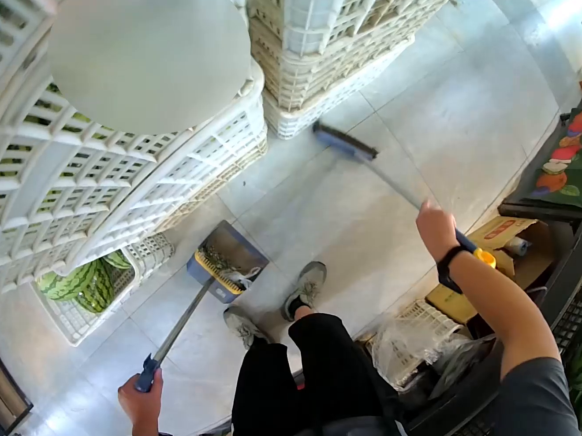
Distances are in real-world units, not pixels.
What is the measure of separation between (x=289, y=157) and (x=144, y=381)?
913 mm

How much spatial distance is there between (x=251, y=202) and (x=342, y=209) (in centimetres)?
37.2

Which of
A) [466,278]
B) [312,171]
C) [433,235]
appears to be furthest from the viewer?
[312,171]

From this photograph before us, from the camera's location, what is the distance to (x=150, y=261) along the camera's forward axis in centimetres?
87.7

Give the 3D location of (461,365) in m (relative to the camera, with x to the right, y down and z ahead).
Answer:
(0.687, 0.618, 0.837)

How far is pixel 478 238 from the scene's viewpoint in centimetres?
110.4

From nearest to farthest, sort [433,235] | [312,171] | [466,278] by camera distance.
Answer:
[466,278] → [433,235] → [312,171]

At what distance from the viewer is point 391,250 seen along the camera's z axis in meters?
1.176

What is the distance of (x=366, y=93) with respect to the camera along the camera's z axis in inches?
43.61

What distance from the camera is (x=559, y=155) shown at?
0.965 metres

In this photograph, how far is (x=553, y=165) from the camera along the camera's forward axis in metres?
0.967

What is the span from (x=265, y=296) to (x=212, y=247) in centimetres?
31.1

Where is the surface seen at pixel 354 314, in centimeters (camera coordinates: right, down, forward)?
(29.0, 44.6, 118.1)

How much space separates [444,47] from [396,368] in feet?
5.208

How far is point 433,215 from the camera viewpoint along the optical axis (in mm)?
491

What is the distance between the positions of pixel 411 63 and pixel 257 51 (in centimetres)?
93.2

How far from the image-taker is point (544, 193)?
0.918 metres

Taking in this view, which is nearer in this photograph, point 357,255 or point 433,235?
point 433,235

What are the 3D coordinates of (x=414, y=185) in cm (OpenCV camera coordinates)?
(56.5, -15.2, 115.5)

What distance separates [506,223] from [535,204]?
0.194m

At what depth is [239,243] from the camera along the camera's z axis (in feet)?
3.696

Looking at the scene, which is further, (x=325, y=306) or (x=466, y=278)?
(x=325, y=306)

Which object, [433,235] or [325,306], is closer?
[433,235]
